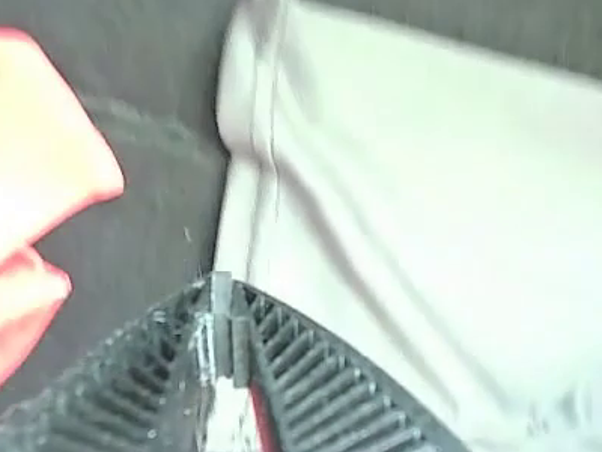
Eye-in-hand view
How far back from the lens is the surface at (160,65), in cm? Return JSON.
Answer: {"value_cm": 24.1}
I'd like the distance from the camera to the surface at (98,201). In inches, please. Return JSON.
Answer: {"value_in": 9.8}
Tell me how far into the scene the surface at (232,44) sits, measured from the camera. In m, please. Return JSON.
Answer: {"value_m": 0.238}
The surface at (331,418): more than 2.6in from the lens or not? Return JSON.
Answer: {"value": true}
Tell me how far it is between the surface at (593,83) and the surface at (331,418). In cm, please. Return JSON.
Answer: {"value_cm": 19.1}
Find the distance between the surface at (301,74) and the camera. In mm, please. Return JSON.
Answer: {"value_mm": 238}
